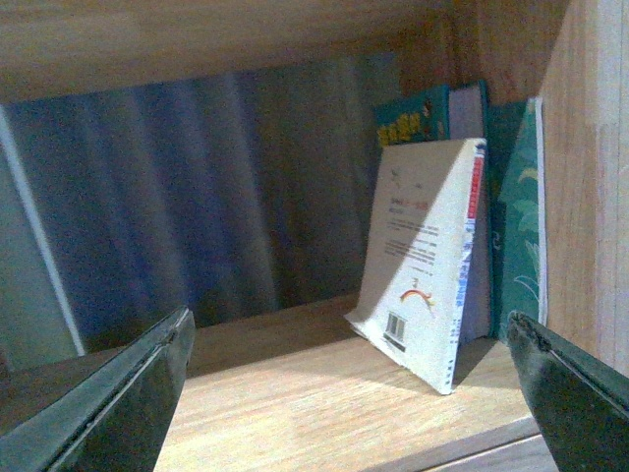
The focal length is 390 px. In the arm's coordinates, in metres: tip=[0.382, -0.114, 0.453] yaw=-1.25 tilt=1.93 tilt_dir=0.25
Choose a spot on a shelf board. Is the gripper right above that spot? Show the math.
Shelf board: at (296, 403)
Where the gripper would land: below the picture
Gap right in the picture ≈ -0.049 m
Gap up in the picture ≈ 0.223 m
Picture right, in the arm's axes = (cos(yaw), sin(yaw)) = (cos(-1.25), sin(-1.25)) = (0.315, -0.949)
Picture up, in the arm's axes = (-sin(yaw), cos(yaw)) = (0.949, 0.315)
Move = gap right * picture right + gap up * picture up = -0.049 * (0.315, -0.949) + 0.223 * (0.949, 0.315) = (0.196, 0.117) m
New position = tip + move = (0.382, -0.114) + (0.196, 0.117) = (0.578, 0.003) m
Length of the move = sqrt(0.196^2 + 0.117^2) = 0.228 m
Lined up (within 0.02 m)? 0.228 >= 0.02, so no
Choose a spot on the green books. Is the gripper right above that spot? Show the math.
Green books: at (516, 237)
Where the gripper would land: below the picture
Gap right in the picture ≈ 0.160 m
Gap up in the picture ≈ 0.227 m
Picture right, in the arm's axes = (cos(yaw), sin(yaw)) = (cos(-1.25), sin(-1.25)) = (0.315, -0.949)
Picture up, in the arm's axes = (-sin(yaw), cos(yaw)) = (0.949, 0.315)
Move = gap right * picture right + gap up * picture up = 0.160 * (0.315, -0.949) + 0.227 * (0.949, 0.315) = (0.266, -0.080) m
New position = tip + move = (0.382, -0.114) + (0.266, -0.080) = (0.648, -0.194) m
Length of the move = sqrt(0.266^2 + (-0.080)^2) = 0.278 m
Lined up (within 0.02 m)? 0.278 >= 0.02, so no
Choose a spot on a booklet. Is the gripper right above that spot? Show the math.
Booklet: at (423, 256)
Where the gripper would land: below the picture
Gap right in the picture ≈ 0.083 m
Gap up in the picture ≈ 0.239 m
Picture right, in the arm's axes = (cos(yaw), sin(yaw)) = (cos(-1.25), sin(-1.25)) = (0.315, -0.949)
Picture up, in the arm's axes = (-sin(yaw), cos(yaw)) = (0.949, 0.315)
Move = gap right * picture right + gap up * picture up = 0.083 * (0.315, -0.949) + 0.239 * (0.949, 0.315) = (0.253, -0.003) m
New position = tip + move = (0.382, -0.114) + (0.253, -0.003) = (0.635, -0.117) m
Length of the move = sqrt(0.253^2 + (-0.003)^2) = 0.253 m
Lined up (within 0.02 m)? 0.253 >= 0.02, so no
